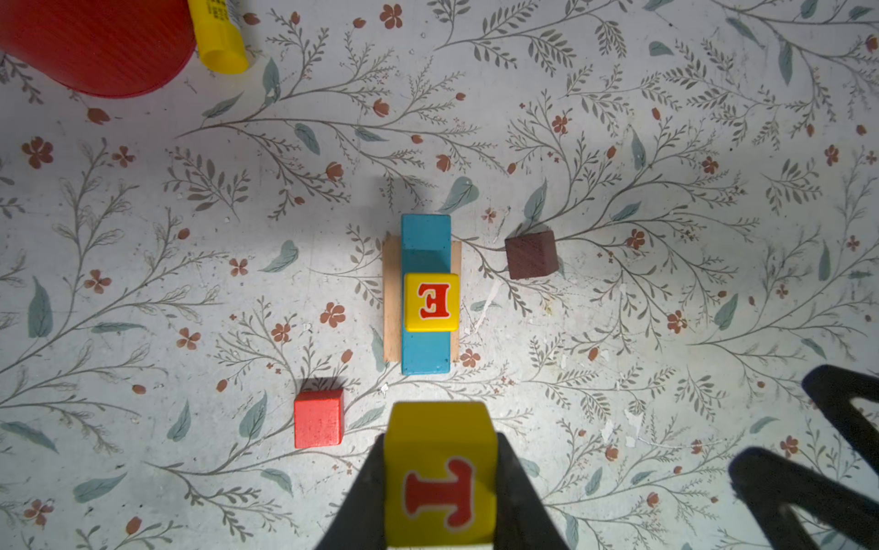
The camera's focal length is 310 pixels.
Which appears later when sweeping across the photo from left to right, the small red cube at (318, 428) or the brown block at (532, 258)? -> The brown block.
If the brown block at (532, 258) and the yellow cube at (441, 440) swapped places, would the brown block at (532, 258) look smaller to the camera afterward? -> No.
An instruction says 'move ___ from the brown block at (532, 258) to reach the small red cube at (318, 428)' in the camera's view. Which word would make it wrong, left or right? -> Right.
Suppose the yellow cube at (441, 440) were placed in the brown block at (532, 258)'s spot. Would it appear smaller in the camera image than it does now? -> Yes.
